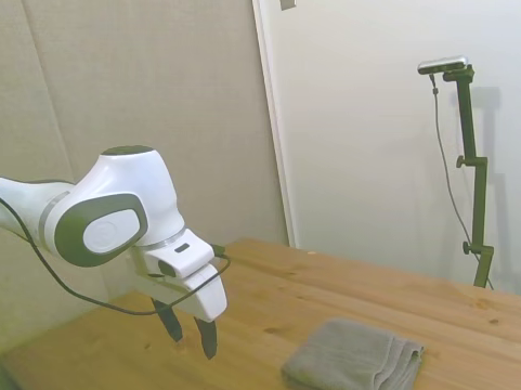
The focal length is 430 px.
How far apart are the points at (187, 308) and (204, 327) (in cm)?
4.4
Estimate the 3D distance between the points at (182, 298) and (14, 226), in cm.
23.9
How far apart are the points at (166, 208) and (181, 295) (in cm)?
13.5
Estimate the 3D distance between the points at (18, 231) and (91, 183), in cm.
12.6
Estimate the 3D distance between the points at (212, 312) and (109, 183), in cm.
22.6
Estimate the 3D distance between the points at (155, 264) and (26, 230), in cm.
16.7
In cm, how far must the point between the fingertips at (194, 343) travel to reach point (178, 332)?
4.2
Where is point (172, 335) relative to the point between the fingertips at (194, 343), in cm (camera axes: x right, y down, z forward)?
-4.0, -1.0, 1.2
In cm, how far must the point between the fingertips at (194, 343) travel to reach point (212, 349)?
4.8
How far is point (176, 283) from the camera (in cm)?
63.0
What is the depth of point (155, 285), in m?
0.668
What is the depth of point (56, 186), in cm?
57.7
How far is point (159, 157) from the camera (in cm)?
59.1
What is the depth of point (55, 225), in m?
0.502
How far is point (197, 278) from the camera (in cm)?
59.2
